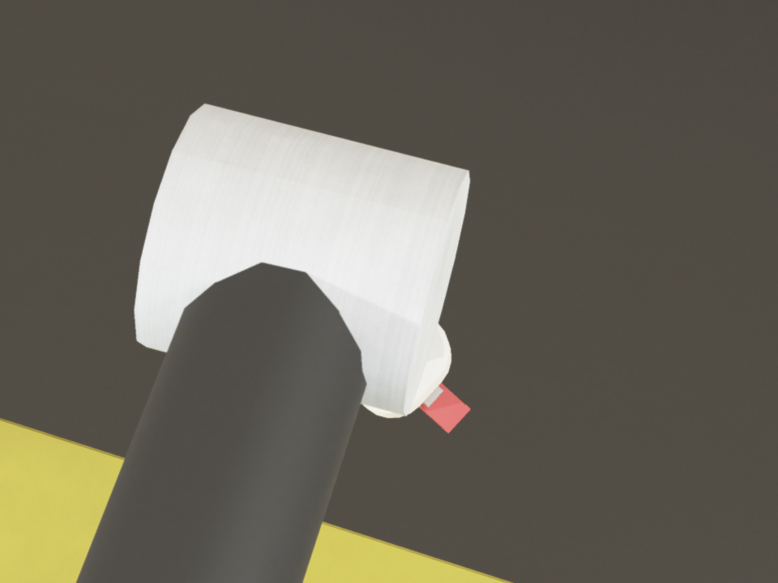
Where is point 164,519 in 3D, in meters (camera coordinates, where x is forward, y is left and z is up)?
(0.714, 0.077, -0.079)

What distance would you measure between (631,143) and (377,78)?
0.304 metres

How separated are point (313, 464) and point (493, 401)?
1.527 metres

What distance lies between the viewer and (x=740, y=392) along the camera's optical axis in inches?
89.50

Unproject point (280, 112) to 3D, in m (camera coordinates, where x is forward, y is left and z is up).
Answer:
(2.392, 0.125, 0.207)

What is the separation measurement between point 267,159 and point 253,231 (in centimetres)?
3.2

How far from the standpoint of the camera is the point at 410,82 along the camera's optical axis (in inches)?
94.75

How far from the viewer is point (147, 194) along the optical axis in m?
2.355

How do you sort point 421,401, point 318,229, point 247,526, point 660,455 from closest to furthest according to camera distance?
point 247,526, point 318,229, point 421,401, point 660,455

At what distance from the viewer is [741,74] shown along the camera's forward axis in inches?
94.96

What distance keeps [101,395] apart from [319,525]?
1.540 metres

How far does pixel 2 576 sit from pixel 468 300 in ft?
3.707

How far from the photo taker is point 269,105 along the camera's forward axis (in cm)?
239.5

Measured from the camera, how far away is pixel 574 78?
2.410m

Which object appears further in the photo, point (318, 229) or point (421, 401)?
point (421, 401)

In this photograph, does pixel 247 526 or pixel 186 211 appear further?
pixel 186 211

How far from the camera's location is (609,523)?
2220mm

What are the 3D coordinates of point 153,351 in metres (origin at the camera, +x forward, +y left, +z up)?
(2.287, 0.260, -0.067)

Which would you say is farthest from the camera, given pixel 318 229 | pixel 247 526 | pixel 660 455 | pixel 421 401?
pixel 660 455

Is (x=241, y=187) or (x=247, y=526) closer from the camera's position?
(x=247, y=526)

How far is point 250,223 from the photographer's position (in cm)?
77.8

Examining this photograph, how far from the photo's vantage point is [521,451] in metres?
2.248

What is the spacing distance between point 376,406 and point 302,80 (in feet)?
5.303
